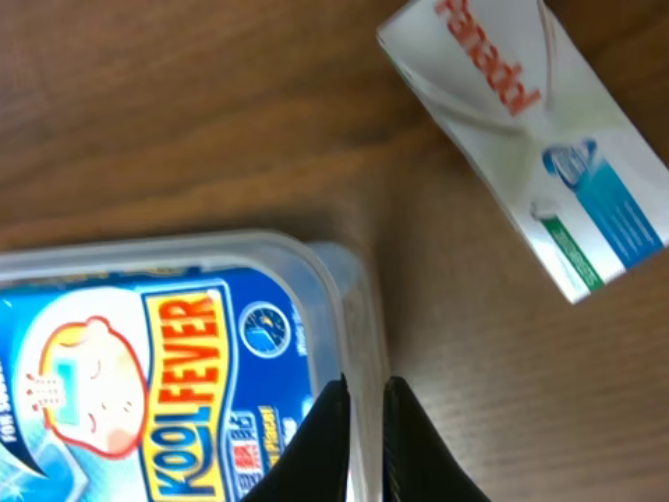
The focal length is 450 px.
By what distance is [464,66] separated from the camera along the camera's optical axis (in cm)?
15.4

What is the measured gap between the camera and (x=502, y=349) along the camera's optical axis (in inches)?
7.38

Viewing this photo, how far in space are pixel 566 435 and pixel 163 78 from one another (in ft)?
0.782

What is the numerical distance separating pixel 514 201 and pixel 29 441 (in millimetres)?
239

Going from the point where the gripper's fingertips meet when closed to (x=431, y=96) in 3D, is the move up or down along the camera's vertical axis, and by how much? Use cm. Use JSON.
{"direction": "up", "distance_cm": 9.0}

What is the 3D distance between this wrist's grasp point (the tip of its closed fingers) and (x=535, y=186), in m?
0.103

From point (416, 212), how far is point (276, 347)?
0.261 ft

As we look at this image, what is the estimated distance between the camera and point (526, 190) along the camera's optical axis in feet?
0.503

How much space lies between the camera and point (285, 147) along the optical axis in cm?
20.1

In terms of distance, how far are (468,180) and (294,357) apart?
0.330 feet

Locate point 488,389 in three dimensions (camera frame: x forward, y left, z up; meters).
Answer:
(0.190, -0.067, -0.060)

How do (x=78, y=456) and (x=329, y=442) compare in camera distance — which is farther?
(x=78, y=456)

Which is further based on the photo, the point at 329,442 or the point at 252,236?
the point at 252,236

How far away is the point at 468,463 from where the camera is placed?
0.196m

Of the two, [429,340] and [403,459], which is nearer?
[403,459]

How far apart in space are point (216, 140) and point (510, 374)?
0.166 metres

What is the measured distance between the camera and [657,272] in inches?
6.66

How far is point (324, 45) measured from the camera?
0.193 metres

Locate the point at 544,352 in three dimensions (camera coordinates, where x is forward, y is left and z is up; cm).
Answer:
(18.3, -8.8, -4.2)

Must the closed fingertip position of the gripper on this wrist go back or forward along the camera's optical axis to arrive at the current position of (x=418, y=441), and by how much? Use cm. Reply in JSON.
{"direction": "back", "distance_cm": 2.8}

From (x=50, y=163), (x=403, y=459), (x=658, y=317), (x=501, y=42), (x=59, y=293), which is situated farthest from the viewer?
(x=50, y=163)

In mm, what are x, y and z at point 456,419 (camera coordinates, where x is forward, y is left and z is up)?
(195, -54, -74)

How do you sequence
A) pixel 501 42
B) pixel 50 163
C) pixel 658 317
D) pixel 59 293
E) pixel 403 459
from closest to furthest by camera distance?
pixel 403 459, pixel 501 42, pixel 658 317, pixel 59 293, pixel 50 163

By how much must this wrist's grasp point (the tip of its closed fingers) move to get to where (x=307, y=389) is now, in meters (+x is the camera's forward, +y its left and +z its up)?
(0.085, 0.017, -0.020)

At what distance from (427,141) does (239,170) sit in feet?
0.279

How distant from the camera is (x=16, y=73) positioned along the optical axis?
0.757 ft

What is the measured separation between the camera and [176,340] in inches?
7.52
